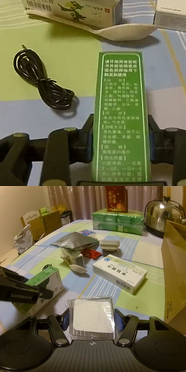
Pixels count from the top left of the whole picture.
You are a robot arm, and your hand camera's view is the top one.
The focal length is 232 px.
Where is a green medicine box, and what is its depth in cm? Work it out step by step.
Pixel: (122, 108)
Opposite edges: (93, 117), (147, 117)
Apparent size = 147 − 93 = 54 px
Physical size ≈ 3.0 cm
Depth = focal length × physical size ÷ apparent size = 232 × 3.0 ÷ 54 = 12.9 cm
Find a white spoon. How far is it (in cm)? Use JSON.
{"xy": [124, 31], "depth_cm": 22.8}
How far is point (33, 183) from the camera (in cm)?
15.4
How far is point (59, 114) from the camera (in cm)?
19.4
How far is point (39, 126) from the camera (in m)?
0.187
